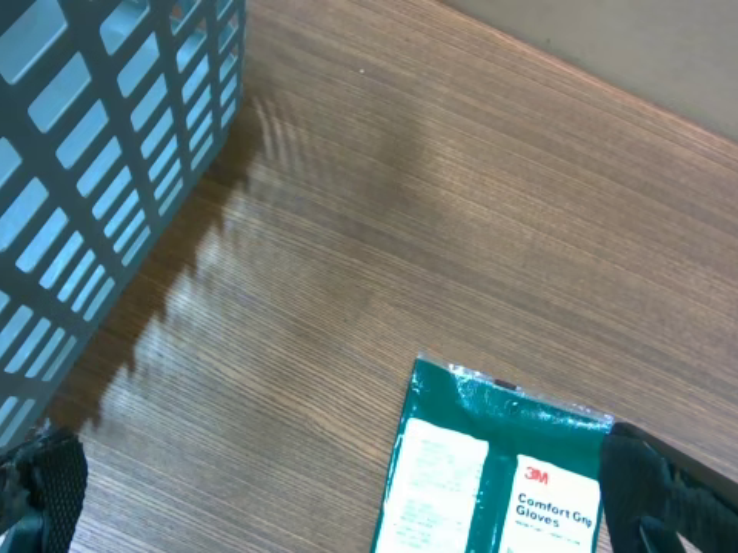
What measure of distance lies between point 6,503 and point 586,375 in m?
0.351

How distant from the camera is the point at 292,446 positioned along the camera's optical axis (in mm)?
305

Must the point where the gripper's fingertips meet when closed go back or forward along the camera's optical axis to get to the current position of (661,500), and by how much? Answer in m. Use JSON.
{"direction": "back", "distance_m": 0.018}

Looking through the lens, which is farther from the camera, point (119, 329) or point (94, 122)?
point (119, 329)

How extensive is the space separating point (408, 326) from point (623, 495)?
259mm

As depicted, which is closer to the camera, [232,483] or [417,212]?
[232,483]

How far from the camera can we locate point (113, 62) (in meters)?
0.175

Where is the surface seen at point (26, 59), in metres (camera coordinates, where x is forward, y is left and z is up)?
(0.137, 0.098, 0.062)

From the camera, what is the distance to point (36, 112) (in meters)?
0.149

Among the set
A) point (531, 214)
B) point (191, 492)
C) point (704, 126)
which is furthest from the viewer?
point (704, 126)

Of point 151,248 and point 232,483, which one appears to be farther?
point 151,248

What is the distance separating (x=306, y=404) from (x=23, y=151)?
21.5cm

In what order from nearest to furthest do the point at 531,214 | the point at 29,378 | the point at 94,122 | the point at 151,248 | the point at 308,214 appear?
1. the point at 94,122
2. the point at 29,378
3. the point at 151,248
4. the point at 308,214
5. the point at 531,214

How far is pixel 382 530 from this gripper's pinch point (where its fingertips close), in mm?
230

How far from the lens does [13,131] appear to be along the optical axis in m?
0.143

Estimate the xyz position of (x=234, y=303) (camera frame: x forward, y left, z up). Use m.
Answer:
(0.330, 0.090, -0.018)

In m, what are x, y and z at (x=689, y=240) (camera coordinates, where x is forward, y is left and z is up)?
(0.408, -0.256, 0.029)

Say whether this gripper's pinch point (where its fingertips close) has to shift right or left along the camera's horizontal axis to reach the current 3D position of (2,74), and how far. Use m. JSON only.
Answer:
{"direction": "left", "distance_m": 0.095}

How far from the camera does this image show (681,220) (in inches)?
16.29

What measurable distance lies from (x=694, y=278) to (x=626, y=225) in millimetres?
65

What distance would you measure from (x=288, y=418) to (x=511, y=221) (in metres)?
0.220

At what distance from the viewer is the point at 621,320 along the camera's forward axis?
37.3 cm

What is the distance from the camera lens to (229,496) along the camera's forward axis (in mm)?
289

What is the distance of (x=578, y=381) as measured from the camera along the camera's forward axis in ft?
1.150

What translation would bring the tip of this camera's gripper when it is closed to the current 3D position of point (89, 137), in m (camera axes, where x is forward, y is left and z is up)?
(0.086, 0.099, 0.086)

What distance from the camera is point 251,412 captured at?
0.308 meters

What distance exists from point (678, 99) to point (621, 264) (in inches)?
6.84
